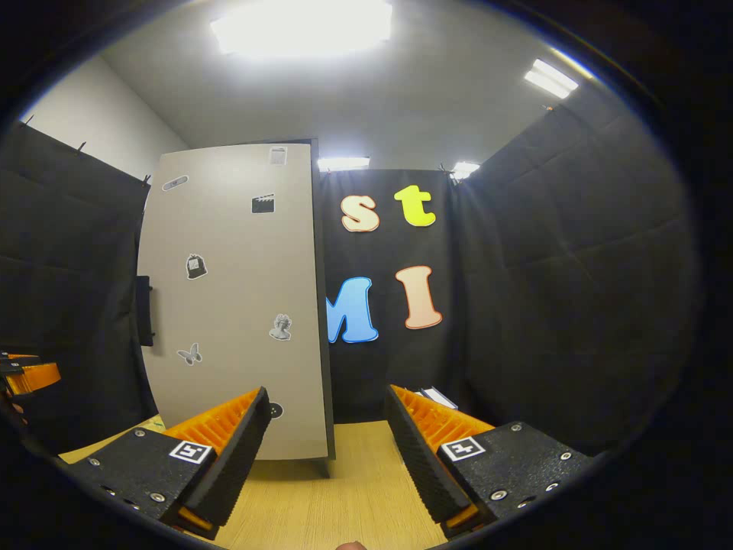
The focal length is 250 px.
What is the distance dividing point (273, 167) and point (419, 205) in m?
0.858

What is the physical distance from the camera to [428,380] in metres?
0.907

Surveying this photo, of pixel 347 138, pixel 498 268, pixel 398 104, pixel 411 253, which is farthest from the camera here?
pixel 347 138

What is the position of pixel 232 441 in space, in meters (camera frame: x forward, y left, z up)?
(0.072, 0.055, -0.084)

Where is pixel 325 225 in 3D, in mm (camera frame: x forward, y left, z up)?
(1048, 175, 247)

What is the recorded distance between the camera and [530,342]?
690mm

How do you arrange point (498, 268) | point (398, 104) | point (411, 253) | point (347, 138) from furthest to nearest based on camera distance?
point (347, 138), point (398, 104), point (411, 253), point (498, 268)

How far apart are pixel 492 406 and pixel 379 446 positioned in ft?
1.601

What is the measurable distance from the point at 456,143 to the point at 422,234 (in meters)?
1.854

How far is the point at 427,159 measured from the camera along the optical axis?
8.014 feet

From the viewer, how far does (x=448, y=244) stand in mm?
1083

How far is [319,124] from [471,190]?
1.705m

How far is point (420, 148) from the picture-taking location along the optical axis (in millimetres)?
2260

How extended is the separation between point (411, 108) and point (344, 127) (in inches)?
27.05

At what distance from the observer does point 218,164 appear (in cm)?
38.2

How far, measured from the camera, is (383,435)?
2.183 ft

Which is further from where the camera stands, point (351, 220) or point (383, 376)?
point (351, 220)

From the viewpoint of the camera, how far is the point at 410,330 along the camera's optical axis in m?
0.959

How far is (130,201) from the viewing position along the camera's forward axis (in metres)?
0.743

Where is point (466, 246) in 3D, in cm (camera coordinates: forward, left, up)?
(103.3, -45.5, 14.5)

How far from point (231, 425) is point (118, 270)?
46.97 inches

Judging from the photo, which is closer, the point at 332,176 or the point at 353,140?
the point at 332,176

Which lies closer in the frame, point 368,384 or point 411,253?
point 368,384
